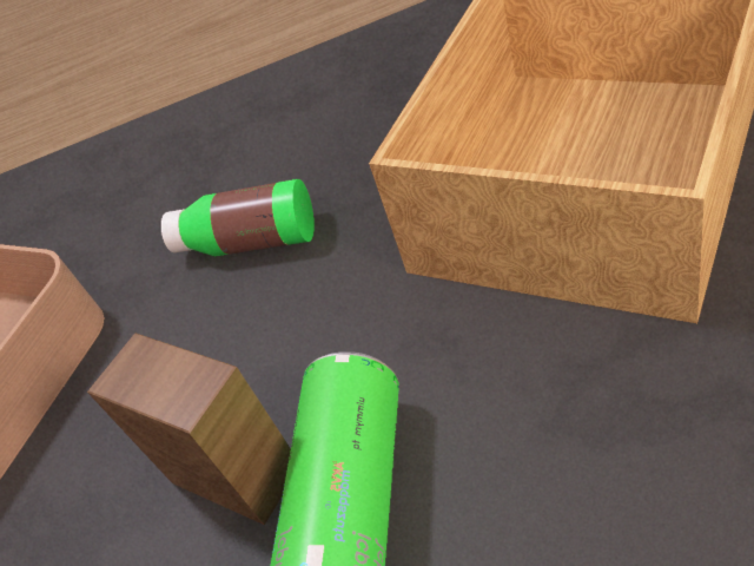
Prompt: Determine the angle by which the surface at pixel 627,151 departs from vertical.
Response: 90 deg.

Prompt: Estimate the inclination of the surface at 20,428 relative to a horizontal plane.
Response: 90 deg.

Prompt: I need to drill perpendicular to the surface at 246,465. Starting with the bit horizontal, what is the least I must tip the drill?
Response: 0 deg.

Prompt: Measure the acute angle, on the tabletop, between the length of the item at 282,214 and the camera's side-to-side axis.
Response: 3 deg.

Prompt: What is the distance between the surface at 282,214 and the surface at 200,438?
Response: 210 mm.

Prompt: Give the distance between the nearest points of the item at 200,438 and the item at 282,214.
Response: 136 mm.

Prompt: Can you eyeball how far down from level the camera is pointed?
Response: 45 deg.

